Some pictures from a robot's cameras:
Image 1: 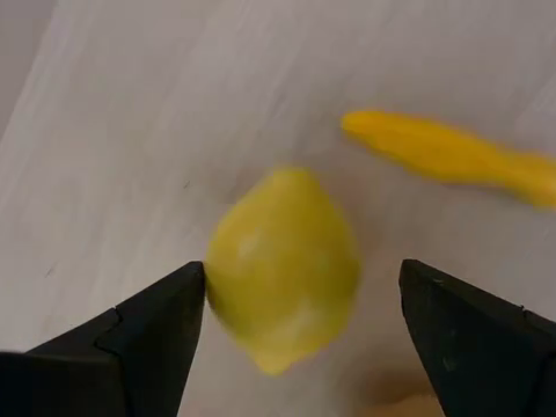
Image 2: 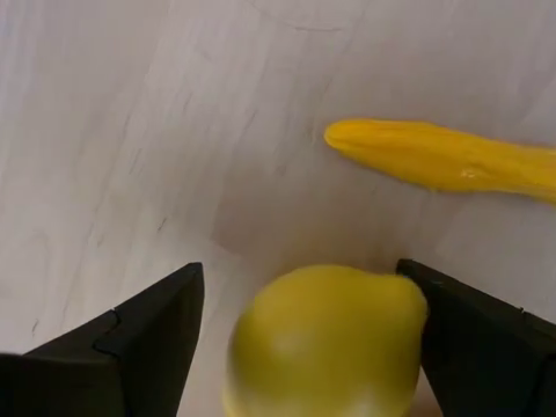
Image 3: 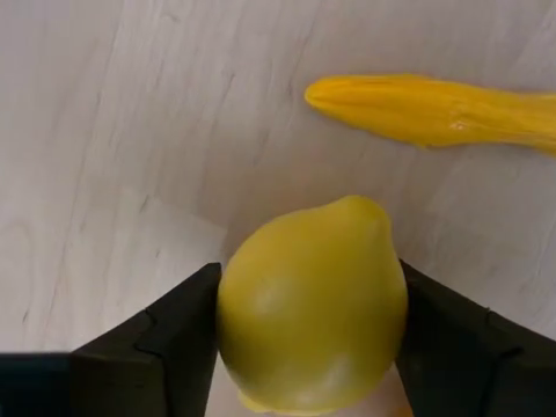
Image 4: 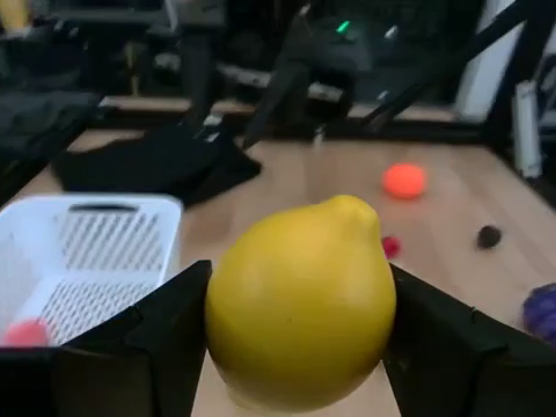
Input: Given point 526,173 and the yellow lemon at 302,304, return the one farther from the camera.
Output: Point 526,173.
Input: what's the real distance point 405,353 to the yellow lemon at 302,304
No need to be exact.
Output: 29mm.
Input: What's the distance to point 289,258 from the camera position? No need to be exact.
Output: 77mm.
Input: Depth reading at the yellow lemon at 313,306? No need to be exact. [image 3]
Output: 75mm.
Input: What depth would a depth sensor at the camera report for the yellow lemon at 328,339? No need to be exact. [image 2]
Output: 80mm.
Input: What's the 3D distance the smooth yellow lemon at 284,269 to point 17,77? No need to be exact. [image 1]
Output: 110mm.
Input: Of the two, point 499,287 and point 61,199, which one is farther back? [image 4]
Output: Point 499,287.
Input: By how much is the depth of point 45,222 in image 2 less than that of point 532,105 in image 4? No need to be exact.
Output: 501mm.
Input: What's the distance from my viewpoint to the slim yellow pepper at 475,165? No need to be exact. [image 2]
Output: 85mm.
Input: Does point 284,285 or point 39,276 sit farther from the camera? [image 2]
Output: Point 39,276.
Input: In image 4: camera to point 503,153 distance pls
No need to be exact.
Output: 661mm.
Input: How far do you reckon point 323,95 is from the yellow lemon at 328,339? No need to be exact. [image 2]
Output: 57mm.
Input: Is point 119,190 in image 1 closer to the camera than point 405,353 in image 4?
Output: No.
